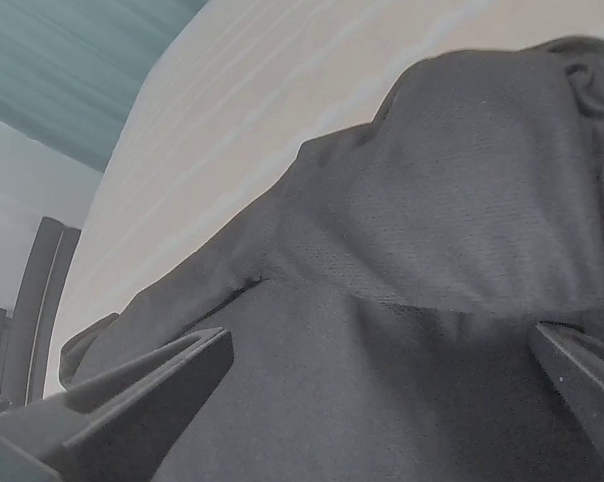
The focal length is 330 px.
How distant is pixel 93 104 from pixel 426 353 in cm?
225.3

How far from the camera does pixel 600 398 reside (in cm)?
4.9

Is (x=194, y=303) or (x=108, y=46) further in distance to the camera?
(x=108, y=46)

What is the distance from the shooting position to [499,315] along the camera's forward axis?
9.1 centimetres

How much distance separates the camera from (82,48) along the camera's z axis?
1.40 meters

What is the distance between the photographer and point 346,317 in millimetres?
136

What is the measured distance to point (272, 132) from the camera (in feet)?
0.77

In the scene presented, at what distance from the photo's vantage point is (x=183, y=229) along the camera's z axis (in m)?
0.29

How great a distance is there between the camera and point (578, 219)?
75mm

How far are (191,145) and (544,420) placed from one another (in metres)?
0.39

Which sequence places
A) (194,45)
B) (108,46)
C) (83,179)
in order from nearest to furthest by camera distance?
(194,45)
(108,46)
(83,179)

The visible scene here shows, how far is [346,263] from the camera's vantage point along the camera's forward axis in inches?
5.40

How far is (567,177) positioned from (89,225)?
0.96 m

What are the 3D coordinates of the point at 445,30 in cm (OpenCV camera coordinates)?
(7.5, -11.3, 14.1)

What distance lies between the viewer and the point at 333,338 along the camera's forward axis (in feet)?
0.45

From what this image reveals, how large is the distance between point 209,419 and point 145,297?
0.463 ft

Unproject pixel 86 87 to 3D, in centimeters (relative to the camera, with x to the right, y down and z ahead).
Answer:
(-129.1, -80.5, 163.0)

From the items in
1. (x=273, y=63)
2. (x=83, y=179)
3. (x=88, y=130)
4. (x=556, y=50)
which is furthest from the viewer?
(x=83, y=179)

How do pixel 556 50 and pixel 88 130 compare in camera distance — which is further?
pixel 88 130

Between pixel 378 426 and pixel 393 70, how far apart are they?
17.2 centimetres

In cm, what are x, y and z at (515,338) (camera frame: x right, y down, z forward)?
(6.2, 3.2, 8.6)

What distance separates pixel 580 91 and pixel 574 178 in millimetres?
38

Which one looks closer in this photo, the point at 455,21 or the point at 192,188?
the point at 455,21
